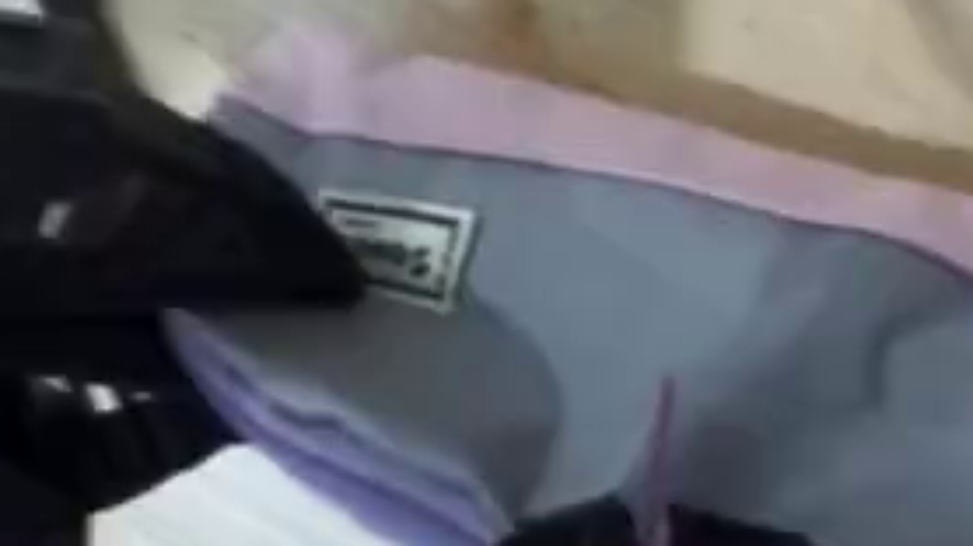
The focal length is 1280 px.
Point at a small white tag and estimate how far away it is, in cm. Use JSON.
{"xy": [404, 236], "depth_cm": 24.6}
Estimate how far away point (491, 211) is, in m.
0.24
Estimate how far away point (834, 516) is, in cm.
21.6
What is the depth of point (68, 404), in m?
0.23
